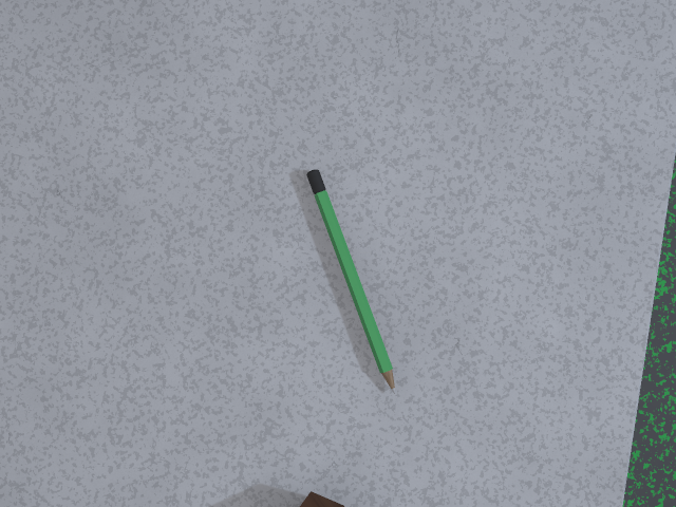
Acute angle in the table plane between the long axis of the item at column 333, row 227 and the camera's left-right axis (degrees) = 70
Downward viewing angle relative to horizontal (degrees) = 86
